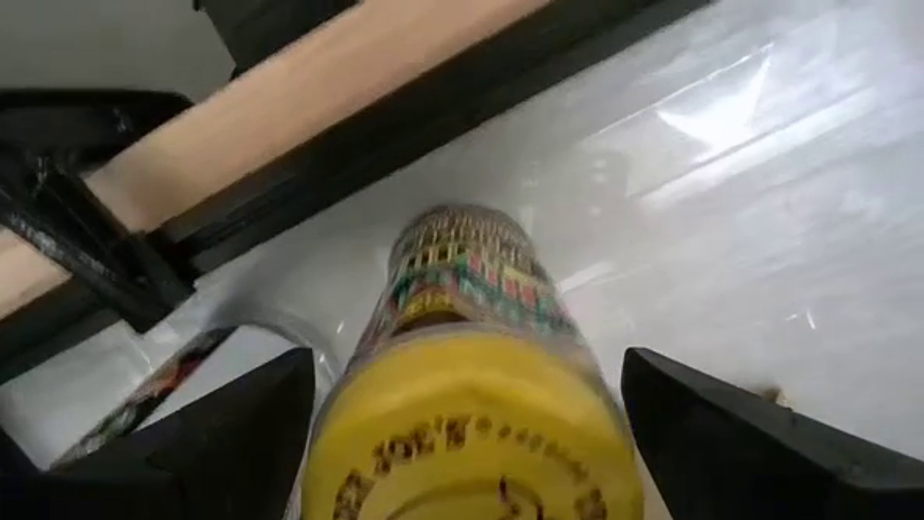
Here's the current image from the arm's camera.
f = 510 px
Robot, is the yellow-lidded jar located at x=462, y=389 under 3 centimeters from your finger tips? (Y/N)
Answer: N
